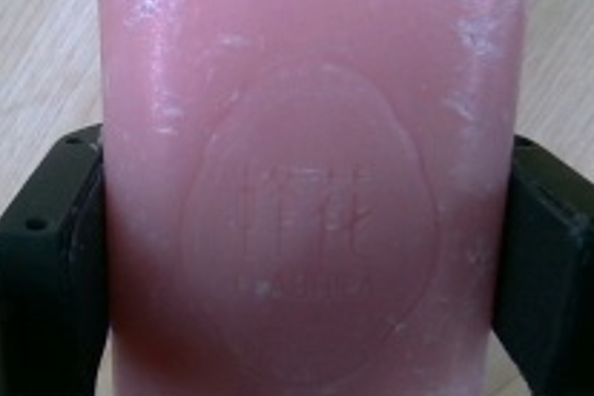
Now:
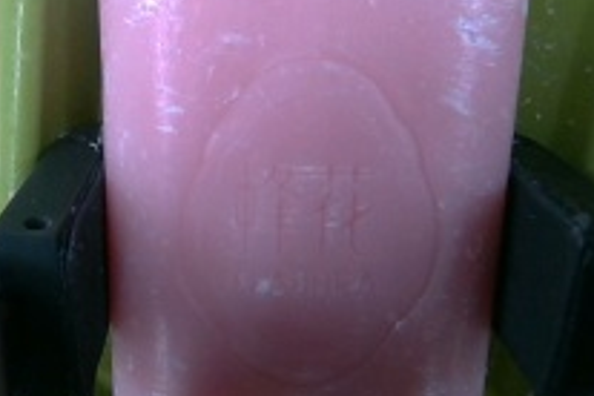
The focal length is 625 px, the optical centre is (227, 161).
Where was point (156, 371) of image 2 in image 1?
moved
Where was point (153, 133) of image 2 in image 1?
moved
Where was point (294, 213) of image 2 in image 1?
moved
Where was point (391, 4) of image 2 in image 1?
moved
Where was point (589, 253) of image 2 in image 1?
on the gripper
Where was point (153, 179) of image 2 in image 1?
moved
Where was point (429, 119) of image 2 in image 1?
moved
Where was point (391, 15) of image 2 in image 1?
moved
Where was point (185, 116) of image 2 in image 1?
moved
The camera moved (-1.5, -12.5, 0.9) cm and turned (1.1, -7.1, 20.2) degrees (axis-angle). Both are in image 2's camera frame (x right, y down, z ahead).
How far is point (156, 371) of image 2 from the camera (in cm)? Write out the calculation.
In image 1: it moved, so can't triangulate
Depth: about 7.9 cm
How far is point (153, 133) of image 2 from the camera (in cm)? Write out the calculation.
In image 1: it moved, so can't triangulate
Depth: about 7.3 cm
